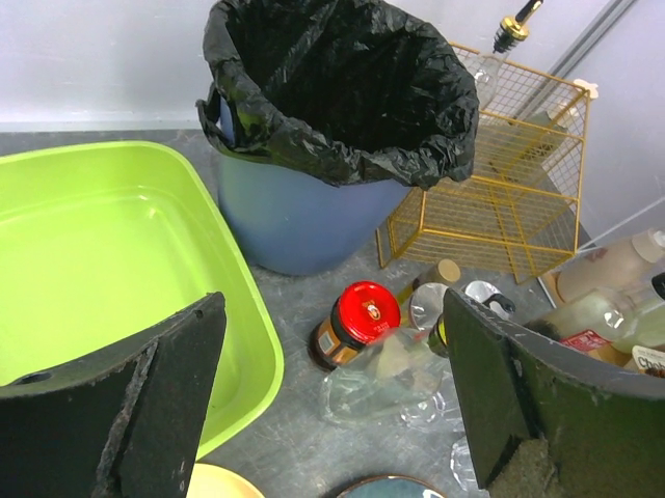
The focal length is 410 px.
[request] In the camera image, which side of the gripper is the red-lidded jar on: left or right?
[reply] right
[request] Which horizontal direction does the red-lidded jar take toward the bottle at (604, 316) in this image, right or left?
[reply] right
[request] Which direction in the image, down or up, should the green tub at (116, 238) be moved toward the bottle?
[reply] down
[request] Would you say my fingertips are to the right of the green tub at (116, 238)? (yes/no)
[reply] yes
